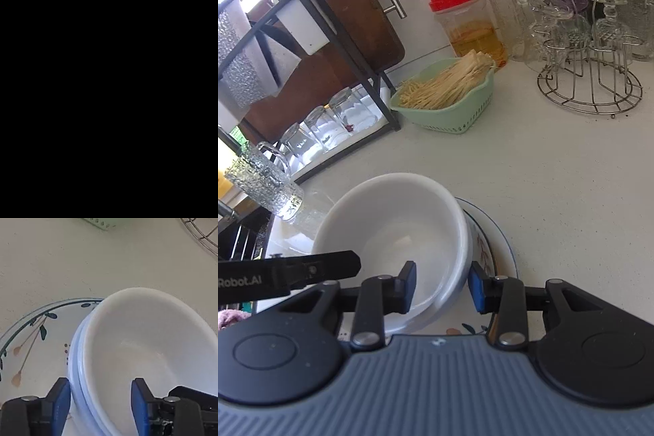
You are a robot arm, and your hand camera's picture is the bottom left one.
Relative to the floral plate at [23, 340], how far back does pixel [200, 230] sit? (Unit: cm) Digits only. 22.0
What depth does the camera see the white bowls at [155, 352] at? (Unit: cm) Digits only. 21.3
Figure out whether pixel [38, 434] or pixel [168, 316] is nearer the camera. pixel [38, 434]
